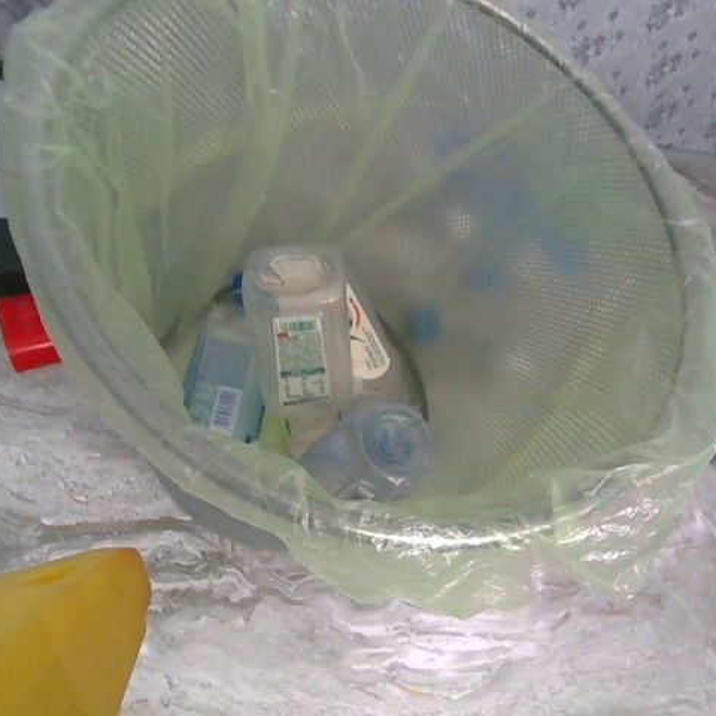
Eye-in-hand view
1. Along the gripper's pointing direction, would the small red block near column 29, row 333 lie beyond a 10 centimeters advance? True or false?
True
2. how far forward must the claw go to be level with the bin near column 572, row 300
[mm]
241 millimeters
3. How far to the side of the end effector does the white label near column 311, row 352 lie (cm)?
7.2 centimeters left
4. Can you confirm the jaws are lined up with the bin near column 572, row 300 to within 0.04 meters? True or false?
False
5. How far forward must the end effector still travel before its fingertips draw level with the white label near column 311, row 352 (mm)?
238 millimeters
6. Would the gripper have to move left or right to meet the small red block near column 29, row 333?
Left
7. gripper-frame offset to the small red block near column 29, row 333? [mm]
276 millimeters left, 82 millimeters down, 290 millimeters forward
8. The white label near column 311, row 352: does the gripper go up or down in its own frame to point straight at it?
Down
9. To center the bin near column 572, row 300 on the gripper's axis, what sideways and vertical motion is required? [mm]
75 millimeters right, 40 millimeters down
